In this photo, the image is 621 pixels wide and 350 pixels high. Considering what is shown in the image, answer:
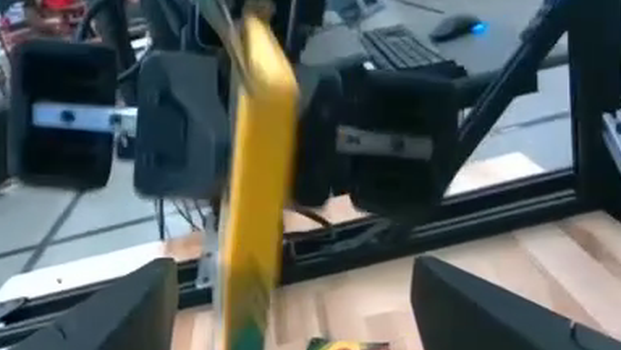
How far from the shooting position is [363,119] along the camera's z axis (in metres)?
0.219

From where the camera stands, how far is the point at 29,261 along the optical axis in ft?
8.730

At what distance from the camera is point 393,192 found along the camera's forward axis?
0.718 feet

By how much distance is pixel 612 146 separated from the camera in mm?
546

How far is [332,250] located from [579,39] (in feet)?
1.036

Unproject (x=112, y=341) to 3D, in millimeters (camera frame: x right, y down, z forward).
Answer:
(-27, 22, 67)

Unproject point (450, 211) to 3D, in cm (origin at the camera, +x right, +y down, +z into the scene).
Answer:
(15.8, 4.2, 62.4)

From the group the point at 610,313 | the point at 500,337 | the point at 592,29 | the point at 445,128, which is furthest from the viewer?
the point at 592,29

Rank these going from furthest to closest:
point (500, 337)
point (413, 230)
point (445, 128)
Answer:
point (413, 230) → point (445, 128) → point (500, 337)

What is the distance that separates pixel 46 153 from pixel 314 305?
39.0 cm

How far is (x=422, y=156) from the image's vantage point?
0.218 m

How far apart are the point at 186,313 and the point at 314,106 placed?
43.3 cm

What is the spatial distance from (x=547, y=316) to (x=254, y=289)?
48 mm

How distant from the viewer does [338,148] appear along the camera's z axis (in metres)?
0.216

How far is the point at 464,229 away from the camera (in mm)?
588

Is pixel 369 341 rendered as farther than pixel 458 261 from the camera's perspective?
No

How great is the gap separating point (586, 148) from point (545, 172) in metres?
0.094

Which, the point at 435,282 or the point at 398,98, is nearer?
the point at 435,282

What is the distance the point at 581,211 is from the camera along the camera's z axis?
593mm

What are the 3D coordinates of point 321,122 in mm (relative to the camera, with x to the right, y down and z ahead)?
(3, -21, 210)

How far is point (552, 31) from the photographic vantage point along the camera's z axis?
52.3cm

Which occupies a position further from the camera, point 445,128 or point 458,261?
point 458,261

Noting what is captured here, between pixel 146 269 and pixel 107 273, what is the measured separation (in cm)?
62.9
